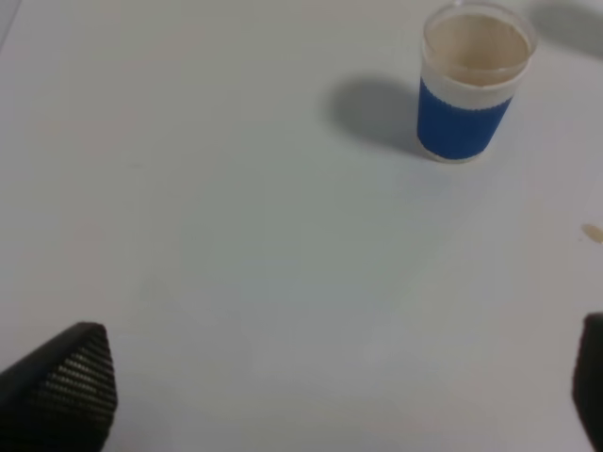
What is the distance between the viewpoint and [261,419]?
1.029 ft

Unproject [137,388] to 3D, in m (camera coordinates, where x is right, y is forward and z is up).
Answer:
(-0.093, 0.327, -0.094)

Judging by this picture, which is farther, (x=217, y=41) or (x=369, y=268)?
(x=217, y=41)

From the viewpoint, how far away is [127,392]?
0.33m

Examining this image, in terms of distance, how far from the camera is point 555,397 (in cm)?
31.7

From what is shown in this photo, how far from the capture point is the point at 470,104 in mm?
374

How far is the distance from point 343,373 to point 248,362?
0.06 m

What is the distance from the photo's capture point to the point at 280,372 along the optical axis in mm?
331

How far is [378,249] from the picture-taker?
1.264ft

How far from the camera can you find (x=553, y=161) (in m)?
0.43

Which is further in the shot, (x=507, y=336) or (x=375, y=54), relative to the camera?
(x=375, y=54)

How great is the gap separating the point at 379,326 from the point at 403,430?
0.06m

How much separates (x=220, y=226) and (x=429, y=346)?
16.1 cm

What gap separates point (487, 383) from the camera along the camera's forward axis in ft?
1.06

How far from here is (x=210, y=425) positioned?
31.3 cm

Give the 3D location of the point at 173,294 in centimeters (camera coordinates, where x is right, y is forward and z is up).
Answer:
(-8.1, 36.7, -4.6)

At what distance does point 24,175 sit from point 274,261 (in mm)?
207

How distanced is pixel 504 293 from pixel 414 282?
5.5 cm

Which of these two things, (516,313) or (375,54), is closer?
(516,313)

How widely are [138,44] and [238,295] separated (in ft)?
0.91

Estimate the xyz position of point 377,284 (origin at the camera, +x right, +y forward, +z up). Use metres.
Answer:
(0.049, 0.367, -0.040)
